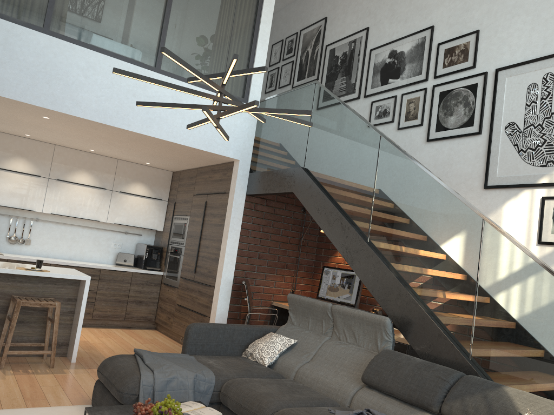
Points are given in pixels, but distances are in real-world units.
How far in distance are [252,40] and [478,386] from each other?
4.69 metres

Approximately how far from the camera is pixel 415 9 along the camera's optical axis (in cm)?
572

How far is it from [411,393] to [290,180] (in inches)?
106

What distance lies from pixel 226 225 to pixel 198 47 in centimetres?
211

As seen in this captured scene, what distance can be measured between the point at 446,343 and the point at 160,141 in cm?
364

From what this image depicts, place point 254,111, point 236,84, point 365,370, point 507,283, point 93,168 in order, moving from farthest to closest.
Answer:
point 93,168 > point 236,84 > point 365,370 > point 507,283 > point 254,111

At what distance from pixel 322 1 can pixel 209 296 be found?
478 cm

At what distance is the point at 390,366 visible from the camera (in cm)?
323

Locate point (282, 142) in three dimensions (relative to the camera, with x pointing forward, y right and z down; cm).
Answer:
(545, 6, -74)

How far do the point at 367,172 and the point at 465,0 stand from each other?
244cm

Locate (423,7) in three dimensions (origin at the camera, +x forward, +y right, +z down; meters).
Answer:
(5.62, 1.71, -2.34)

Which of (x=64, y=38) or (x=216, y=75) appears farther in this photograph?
(x=64, y=38)

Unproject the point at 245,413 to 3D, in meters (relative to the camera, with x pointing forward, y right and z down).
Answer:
(3.09, -0.20, 1.33)

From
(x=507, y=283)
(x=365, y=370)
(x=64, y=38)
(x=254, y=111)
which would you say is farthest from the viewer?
(x=64, y=38)

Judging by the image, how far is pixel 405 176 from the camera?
3.87m

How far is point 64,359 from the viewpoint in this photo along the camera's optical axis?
4.80 m

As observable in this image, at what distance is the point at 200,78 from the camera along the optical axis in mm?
2555

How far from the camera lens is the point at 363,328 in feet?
12.2

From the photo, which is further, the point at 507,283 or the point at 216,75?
the point at 507,283

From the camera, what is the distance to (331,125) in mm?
4779

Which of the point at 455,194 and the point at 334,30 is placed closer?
the point at 455,194

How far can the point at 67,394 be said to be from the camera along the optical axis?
3804 millimetres

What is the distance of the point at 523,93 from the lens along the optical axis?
4.38 m
